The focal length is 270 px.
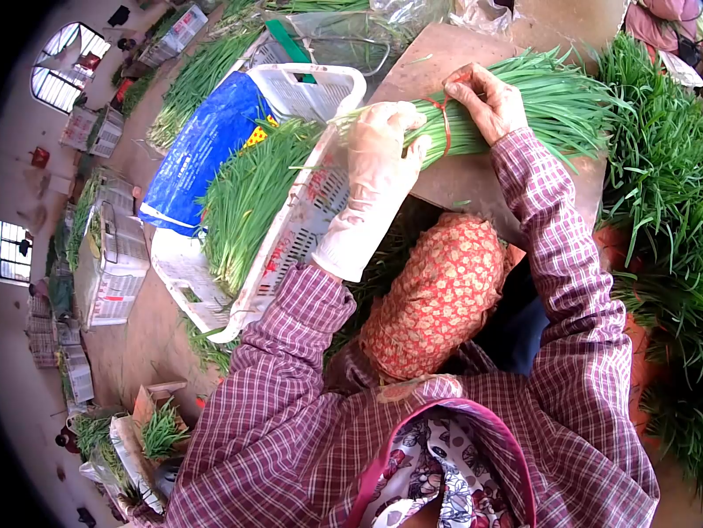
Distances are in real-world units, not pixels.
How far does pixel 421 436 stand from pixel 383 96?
0.51 metres

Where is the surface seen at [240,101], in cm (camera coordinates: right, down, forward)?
(-36.0, -49.8, 68.0)

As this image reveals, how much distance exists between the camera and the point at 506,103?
20.8 centimetres

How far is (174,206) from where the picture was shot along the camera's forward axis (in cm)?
68.4

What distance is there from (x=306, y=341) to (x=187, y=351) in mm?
1057

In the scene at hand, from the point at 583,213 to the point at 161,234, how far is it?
1020mm

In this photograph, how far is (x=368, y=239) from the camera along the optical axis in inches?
11.46

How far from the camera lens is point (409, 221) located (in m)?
0.67

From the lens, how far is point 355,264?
0.30 meters

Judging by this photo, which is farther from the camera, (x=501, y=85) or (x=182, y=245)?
(x=182, y=245)

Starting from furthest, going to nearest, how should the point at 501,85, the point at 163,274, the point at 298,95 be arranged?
the point at 298,95, the point at 163,274, the point at 501,85

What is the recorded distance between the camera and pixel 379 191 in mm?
266

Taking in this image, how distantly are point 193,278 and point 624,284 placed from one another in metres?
1.24

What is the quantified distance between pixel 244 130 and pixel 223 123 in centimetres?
9.2

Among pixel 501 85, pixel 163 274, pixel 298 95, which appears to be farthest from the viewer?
pixel 298 95

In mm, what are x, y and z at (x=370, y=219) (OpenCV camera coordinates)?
(19, -47, 279)

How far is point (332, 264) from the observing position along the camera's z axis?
28.7 cm

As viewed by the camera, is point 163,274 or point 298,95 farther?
point 298,95

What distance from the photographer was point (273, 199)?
692mm

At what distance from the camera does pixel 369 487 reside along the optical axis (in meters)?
0.12

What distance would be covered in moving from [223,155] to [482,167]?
2.477ft

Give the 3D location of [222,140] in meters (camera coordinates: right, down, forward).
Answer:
(-0.414, -0.379, 0.713)

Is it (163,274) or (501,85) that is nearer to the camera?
(501,85)
